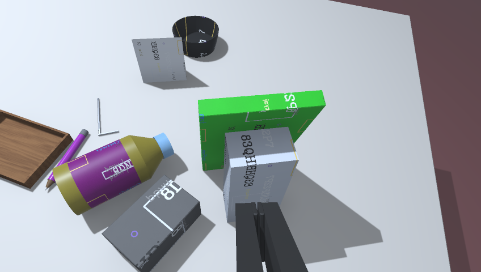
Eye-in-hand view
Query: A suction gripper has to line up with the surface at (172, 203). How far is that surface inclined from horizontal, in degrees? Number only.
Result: 0
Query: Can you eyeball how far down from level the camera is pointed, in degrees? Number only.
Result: 53
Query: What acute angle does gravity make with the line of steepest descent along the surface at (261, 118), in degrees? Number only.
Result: 16
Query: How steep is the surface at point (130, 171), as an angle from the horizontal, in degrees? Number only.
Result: 56
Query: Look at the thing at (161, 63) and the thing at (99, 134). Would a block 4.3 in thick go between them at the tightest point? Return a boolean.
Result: False
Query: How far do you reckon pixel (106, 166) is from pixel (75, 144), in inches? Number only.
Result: 4.0
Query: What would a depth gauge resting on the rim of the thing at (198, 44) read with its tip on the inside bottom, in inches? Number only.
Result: 1.1
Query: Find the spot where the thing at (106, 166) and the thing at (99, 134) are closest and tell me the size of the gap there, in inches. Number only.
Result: 1.9
